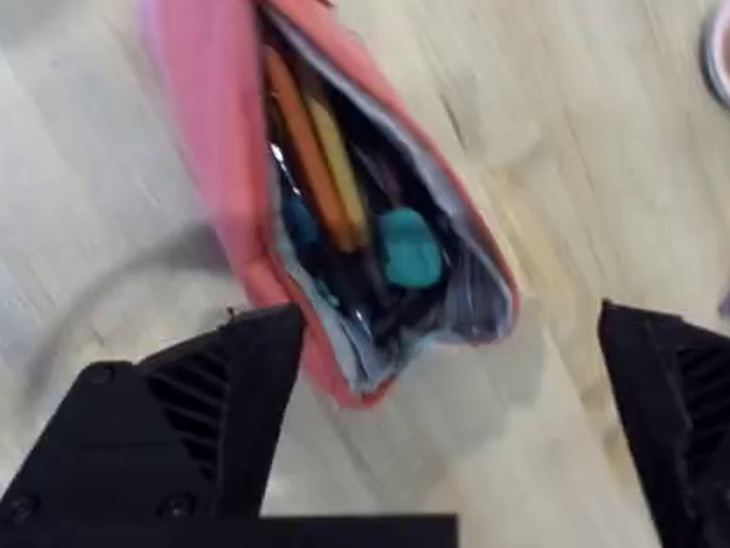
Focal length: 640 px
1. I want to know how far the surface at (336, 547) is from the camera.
10 centimeters.
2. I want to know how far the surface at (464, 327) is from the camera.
31 centimeters.
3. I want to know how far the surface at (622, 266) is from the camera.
38 centimeters.
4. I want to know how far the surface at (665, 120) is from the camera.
37 centimeters.
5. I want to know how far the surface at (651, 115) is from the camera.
37 centimeters.
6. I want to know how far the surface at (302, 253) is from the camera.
30 centimeters.
